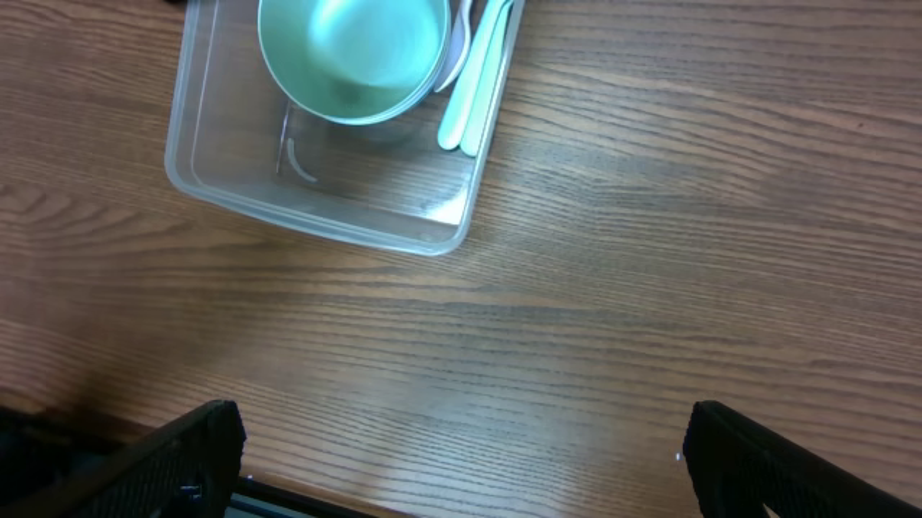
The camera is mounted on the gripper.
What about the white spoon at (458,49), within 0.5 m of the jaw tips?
Yes
